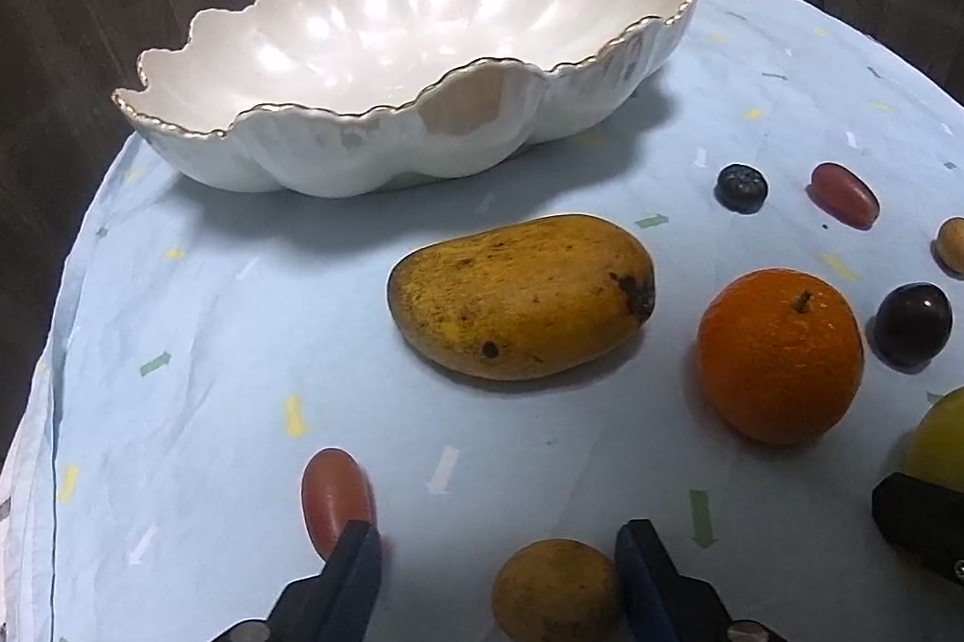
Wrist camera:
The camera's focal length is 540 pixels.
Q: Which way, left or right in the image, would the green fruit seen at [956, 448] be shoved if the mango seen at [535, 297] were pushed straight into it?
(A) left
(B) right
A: B
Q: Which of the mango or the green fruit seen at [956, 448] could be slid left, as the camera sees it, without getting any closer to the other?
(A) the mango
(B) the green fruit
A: A
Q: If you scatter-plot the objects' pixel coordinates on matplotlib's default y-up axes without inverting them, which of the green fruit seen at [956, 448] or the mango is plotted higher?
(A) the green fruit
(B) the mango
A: A
